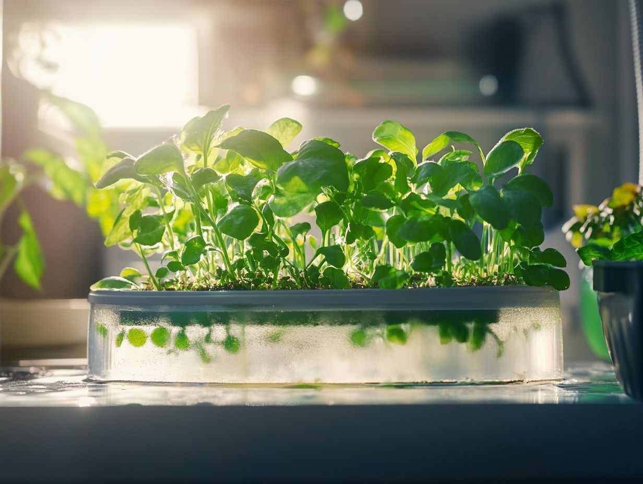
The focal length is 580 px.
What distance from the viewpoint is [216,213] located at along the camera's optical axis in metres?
0.64

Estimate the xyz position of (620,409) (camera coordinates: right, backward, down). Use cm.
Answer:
(21, -41, 12)

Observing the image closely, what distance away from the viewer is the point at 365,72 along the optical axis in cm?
295

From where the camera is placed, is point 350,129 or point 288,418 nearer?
point 288,418

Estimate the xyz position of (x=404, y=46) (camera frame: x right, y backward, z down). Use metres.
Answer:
(0.44, -3.06, -1.03)

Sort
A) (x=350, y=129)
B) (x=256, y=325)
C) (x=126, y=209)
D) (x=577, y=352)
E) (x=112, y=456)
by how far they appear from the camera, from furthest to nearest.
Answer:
1. (x=350, y=129)
2. (x=577, y=352)
3. (x=126, y=209)
4. (x=256, y=325)
5. (x=112, y=456)

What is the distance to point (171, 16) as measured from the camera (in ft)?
9.78

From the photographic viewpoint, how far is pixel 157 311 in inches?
21.0

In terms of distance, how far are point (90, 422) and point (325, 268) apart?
26cm

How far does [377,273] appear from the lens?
0.54 meters

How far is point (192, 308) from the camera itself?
522 millimetres

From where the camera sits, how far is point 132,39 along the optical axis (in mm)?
3047

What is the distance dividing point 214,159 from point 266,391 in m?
0.26

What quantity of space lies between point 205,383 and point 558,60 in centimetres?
302

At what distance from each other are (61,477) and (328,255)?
279 mm

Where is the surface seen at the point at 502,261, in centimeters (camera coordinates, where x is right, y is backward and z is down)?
(19, -61, 2)

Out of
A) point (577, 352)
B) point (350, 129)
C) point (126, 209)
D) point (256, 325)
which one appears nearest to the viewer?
point (256, 325)

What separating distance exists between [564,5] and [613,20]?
0.89 feet

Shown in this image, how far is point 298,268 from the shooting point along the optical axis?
62 cm

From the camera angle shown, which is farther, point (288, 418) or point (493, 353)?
point (493, 353)

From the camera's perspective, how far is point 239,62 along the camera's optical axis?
296 centimetres

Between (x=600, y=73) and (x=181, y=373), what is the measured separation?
3201 mm

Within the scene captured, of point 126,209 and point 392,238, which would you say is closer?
point 392,238
